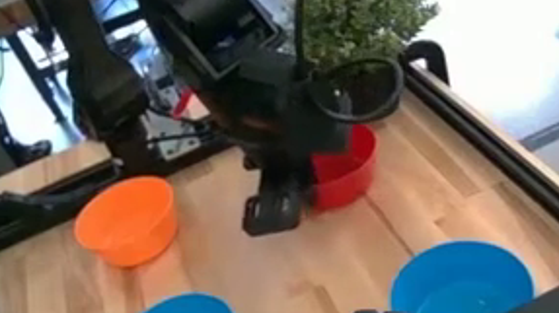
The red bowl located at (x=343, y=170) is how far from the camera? That's 71.8 cm.
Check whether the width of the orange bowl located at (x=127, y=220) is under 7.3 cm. nope
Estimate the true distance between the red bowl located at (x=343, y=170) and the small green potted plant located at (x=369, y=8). Somewhere around 17.5 cm.
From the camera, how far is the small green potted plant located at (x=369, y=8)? The small green potted plant located at (x=369, y=8) sits about 66.7 cm away.
